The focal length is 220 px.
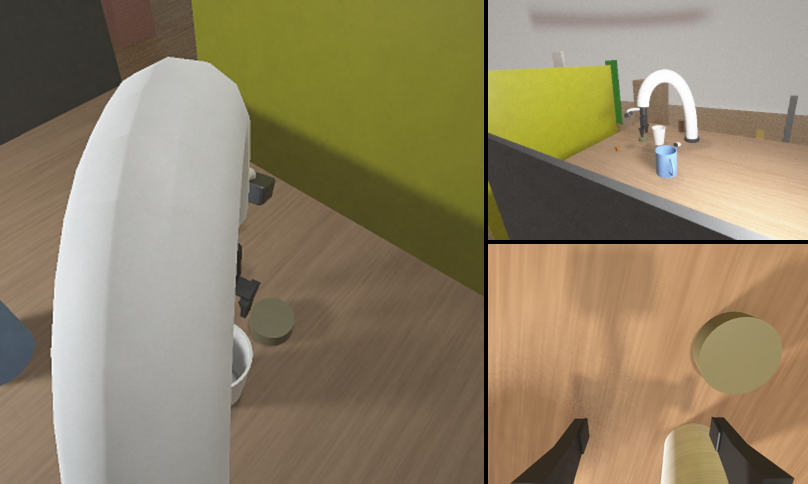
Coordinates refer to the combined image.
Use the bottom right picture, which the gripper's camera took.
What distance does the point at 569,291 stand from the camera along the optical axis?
16.6 cm

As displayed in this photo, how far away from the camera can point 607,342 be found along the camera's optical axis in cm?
18.0

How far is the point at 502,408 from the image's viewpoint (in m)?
0.21

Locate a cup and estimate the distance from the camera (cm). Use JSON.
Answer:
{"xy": [692, 463], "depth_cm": 15.7}

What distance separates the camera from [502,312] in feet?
0.57

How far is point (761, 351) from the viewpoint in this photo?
155 mm

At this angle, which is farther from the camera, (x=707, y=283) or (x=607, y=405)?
(x=607, y=405)

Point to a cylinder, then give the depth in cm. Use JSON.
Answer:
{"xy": [737, 352], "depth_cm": 15.5}

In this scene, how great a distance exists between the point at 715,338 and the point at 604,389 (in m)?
0.11

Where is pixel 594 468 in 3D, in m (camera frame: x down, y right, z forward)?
(0.112, -0.057, 0.232)

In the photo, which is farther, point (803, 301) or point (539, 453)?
point (539, 453)

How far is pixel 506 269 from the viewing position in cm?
16.1

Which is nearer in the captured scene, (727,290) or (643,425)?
(727,290)

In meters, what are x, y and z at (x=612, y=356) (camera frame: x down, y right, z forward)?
(-0.006, -0.030, 0.184)

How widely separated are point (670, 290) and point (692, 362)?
0.06 m

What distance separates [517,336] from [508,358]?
2.3 centimetres

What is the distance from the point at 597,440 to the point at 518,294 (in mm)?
148

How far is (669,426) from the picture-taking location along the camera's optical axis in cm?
21.0

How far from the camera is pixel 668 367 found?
0.19 metres
